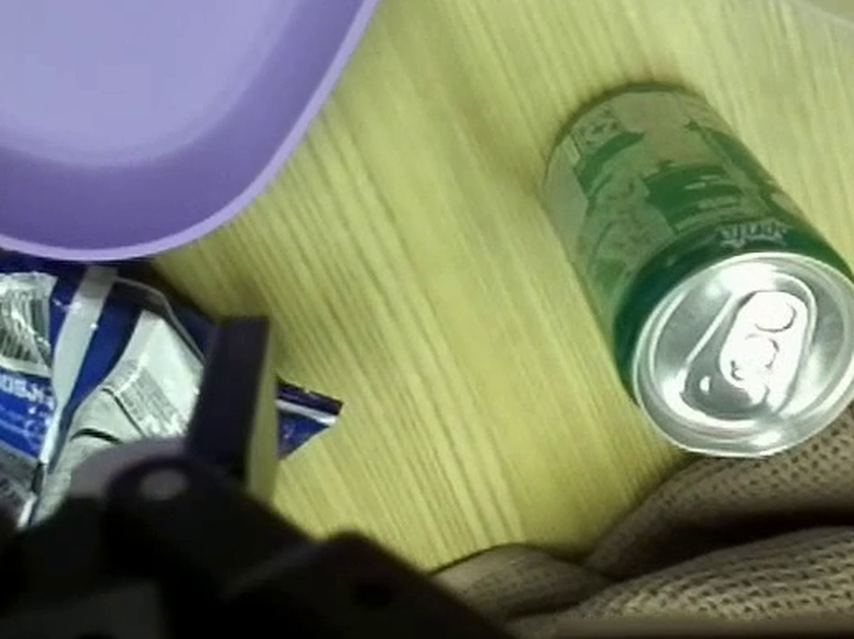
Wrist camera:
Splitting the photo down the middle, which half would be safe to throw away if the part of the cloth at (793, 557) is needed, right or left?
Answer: left
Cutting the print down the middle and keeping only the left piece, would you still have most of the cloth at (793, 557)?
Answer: no
